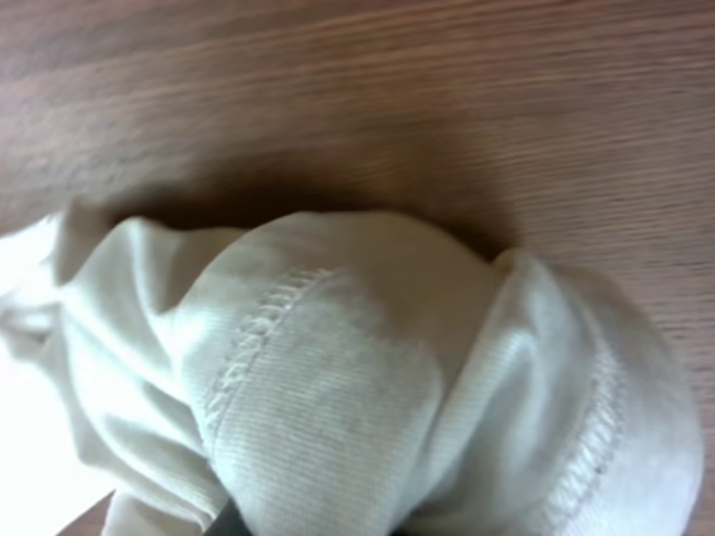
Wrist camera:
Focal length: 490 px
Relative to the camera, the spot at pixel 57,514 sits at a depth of 0.24 m.
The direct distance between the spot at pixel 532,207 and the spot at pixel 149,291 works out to 0.14 m.
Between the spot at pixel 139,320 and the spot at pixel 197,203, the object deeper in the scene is the spot at pixel 197,203.
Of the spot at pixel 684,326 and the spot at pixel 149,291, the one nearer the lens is the spot at pixel 149,291.
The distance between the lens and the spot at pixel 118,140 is 0.18 m.
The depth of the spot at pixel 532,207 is 0.18 m.
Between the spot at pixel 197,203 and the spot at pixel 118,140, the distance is 0.04 m.
